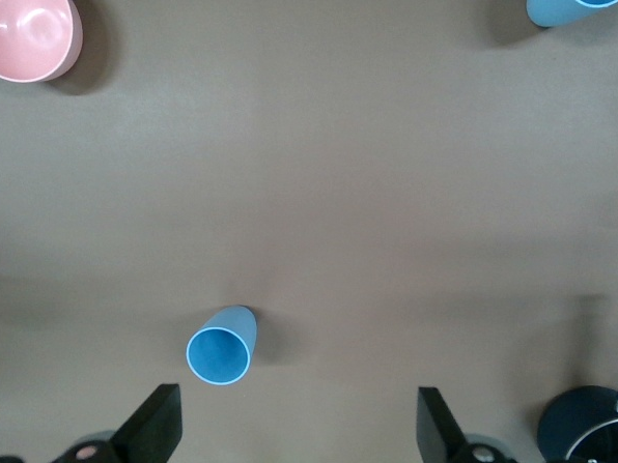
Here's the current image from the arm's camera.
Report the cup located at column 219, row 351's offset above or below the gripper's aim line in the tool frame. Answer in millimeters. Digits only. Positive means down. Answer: 124
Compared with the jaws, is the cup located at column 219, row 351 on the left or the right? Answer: left
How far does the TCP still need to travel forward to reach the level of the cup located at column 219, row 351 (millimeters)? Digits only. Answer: 376
